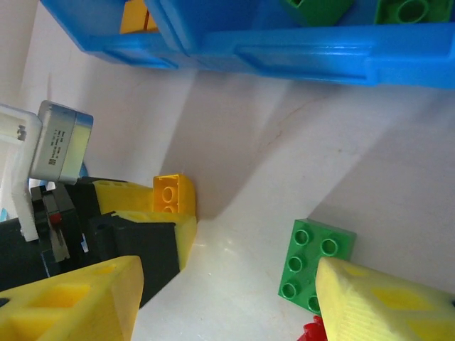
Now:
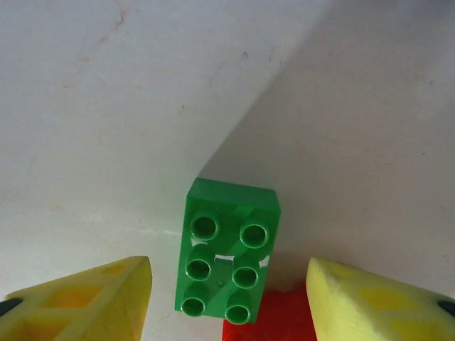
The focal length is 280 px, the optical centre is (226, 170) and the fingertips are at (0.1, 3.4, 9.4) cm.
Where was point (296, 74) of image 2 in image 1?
[370, 162]
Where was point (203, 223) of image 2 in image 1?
[300, 234]
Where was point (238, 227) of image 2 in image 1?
[321, 240]
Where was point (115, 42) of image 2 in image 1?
[274, 144]
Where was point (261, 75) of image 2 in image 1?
[348, 162]
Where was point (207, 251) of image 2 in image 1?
[301, 252]
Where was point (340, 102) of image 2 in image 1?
[402, 179]
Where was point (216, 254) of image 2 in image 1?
[308, 257]
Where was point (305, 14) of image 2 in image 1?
[376, 130]
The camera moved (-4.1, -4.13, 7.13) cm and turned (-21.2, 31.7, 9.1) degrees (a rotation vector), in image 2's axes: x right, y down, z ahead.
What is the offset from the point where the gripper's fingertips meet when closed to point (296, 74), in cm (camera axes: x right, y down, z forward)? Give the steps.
Match in image 1: (370, 162)
Lens distortion: small
Without the rotation = (370, 162) rotated by (21.2, -31.7, -9.1) degrees = (196, 46)
Shift in x = 196 - 296 = -100 px
Pixels from centre = 196 - 226 = -30 px
Depth = (focal length · move right - pixels from centre · move ahead) / shift = (280 · (-4.1) - (-30) · 7.13) / (-100) = (-1148 - (-213.9)) / (-100) = -934.1 / (-100) = 9.3 cm
Right of the camera = (x - centre x) · depth / focal length = (296 - 226) · 9.3 / 280 = 2.3 cm
Down from the camera = (y - centre y) · depth / focal length = (74 - 170) · 9.3 / 280 = -3.2 cm
From the fingertips = (right, down, depth) - fingertips = (2.3, -3.2, 9.3) - (0.1, 3.4, 9.4) = (2.2, -6.6, -0.1) cm
Between the fingers? no
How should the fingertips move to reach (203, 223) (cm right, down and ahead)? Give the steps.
Match in image 1: (300, 234)
Lens distortion: small
Without the rotation = (300, 234) rotated by (21.2, -31.7, -9.1) degrees = (140, 127)
Shift in y = 127 - 223 = -96 px
Pixels from centre = 127 - 170 = -43 px
Depth = (focal length · move down - pixels from centre · move ahead) / shift = (280 · (-4.13) - (-43) · 7.13) / (-96) = (-1156.4 - (-306.59)) / (-96) = -849.81 / (-96) = 8.9 cm
Right of the camera = (x - centre x) · depth / focal length = (203 - 226) · 8.9 / 280 = -0.7 cm
Down from the camera = (y - centre y) · depth / focal length = (223 - 170) · 8.9 / 280 = 1.7 cm
From the fingertips = (right, down, depth) - fingertips = (-0.7, 1.7, 8.9) - (0.1, 3.4, 9.4) = (-0.8, -1.7, -0.5) cm
Between the fingers? maybe
